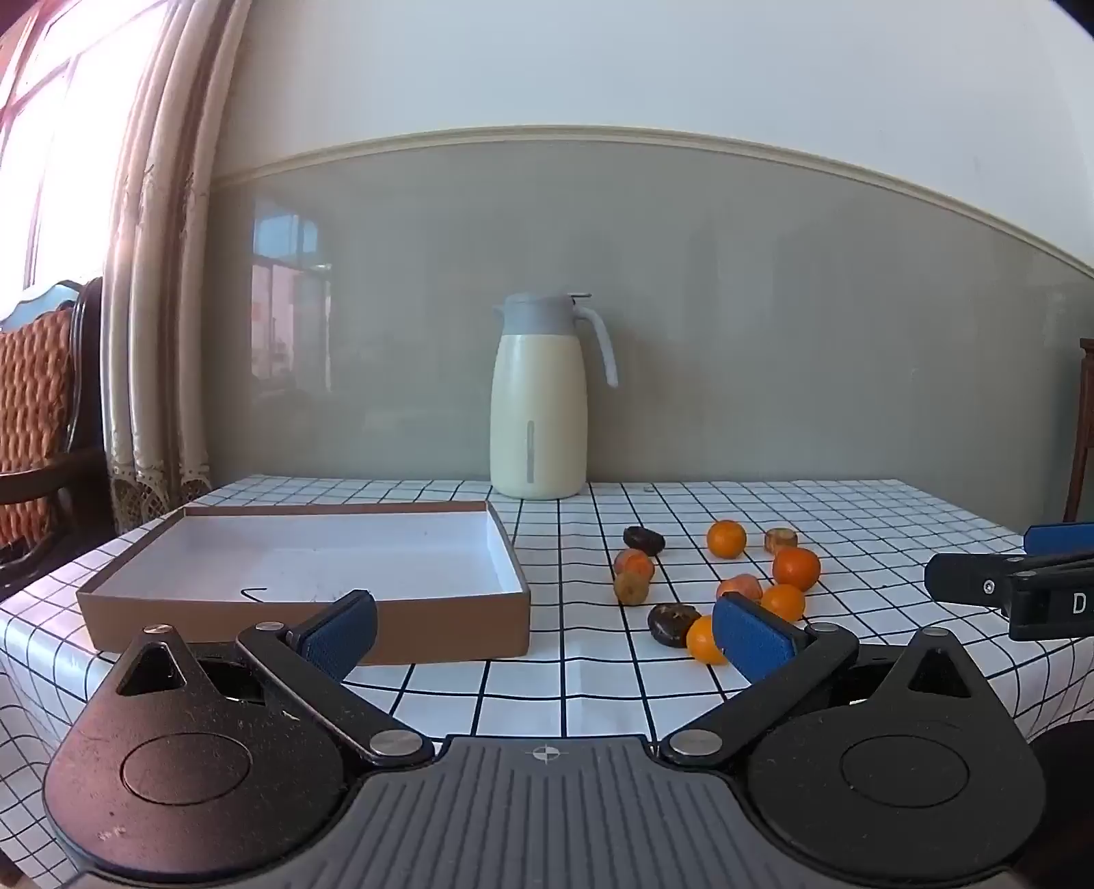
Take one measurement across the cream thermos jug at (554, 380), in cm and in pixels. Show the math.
True span ≈ 26.5 cm
Endpoints: (548, 499), (559, 295)
Apparent span = √((559 - 548)² + (499 - 295)²) = 204 px
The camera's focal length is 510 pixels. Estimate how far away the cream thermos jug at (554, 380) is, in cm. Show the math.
Distance from the camera = focal length · true span / apparent span = 510 · 26.5 / 204 = 66.2 cm
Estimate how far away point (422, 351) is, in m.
0.753
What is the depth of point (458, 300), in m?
0.737
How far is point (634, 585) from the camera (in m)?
0.381
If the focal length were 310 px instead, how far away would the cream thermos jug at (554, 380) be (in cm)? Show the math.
Distance from the camera = focal length · true span / apparent span = 310 · 26.5 / 204 = 40.3 cm
